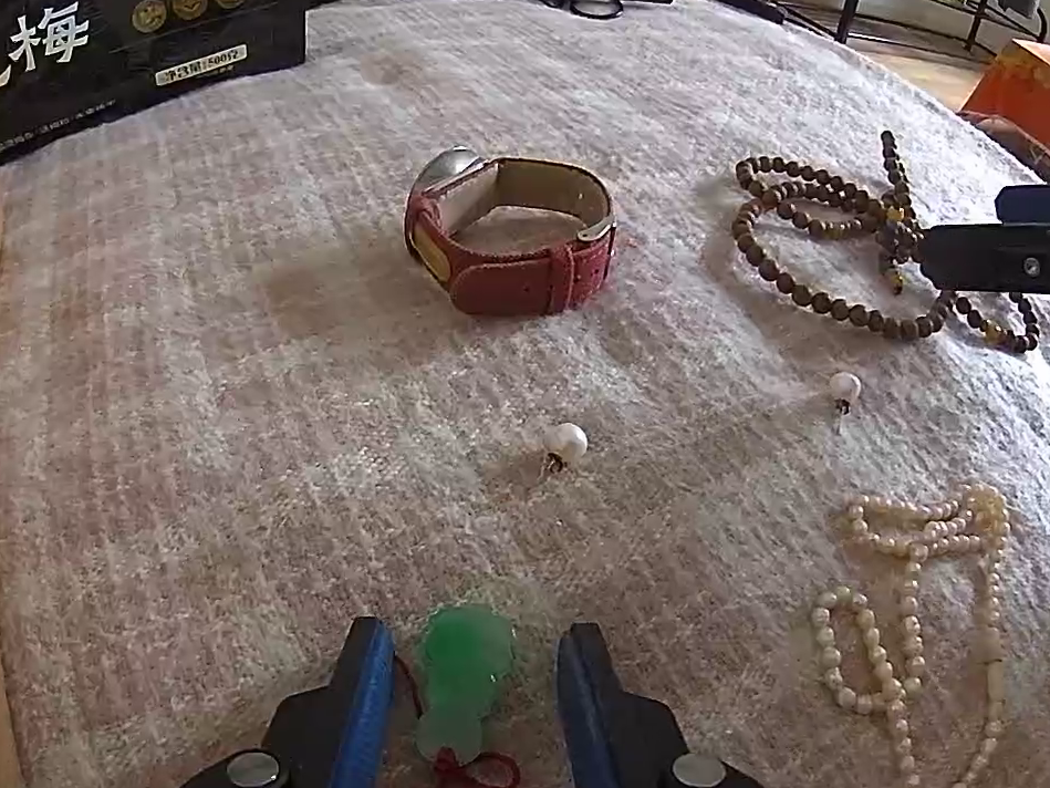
How wide does the hand have to open to take the red-strapped watch? A rough figure will do. approx. 0.06 metres
From this vantage point, how far off is the red-strapped watch? A rough figure will do. approx. 0.19 metres
